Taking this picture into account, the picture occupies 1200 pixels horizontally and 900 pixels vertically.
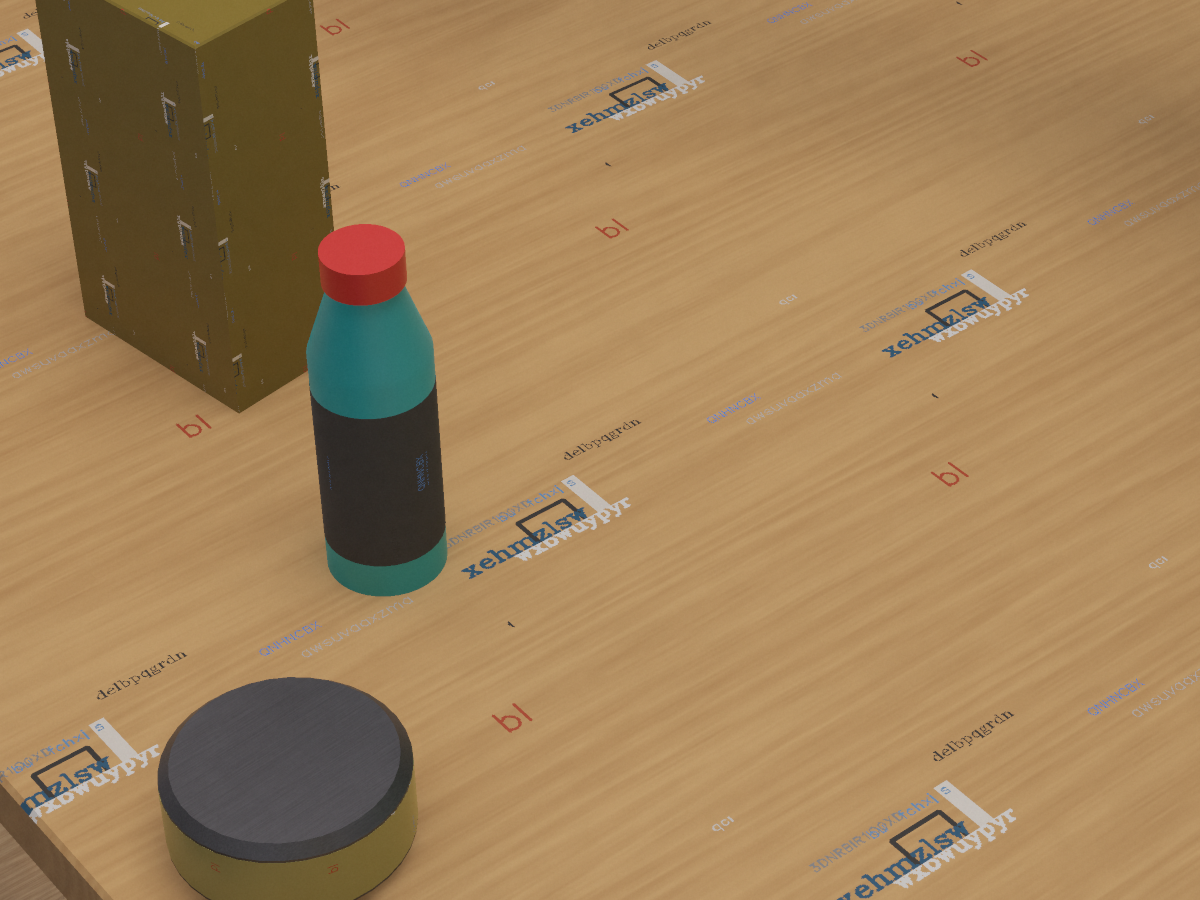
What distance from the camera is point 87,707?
108.2cm

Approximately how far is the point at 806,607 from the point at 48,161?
1.428ft

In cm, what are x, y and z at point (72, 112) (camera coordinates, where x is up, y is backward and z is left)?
(13.1, -118.3, 20.4)

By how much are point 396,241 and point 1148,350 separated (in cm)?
34.0

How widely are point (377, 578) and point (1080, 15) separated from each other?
499 millimetres

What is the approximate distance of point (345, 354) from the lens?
1.058 m

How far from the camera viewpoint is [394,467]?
1.086 metres

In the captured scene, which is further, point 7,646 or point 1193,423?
point 1193,423

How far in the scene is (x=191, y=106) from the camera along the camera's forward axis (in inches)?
44.09

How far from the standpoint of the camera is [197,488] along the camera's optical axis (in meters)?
1.174

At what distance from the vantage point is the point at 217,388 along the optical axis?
1.209 m

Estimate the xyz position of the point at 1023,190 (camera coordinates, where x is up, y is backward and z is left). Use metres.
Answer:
(0.112, -1.316, -0.182)

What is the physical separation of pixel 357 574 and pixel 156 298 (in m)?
0.163

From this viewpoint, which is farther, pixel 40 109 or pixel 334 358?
pixel 40 109

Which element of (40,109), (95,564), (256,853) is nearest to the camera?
(256,853)

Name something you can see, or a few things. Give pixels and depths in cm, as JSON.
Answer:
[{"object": "bottle", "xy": [375, 418], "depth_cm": 107.0}]

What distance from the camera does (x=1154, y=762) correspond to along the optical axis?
1052 mm

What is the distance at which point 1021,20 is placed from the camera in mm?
1422
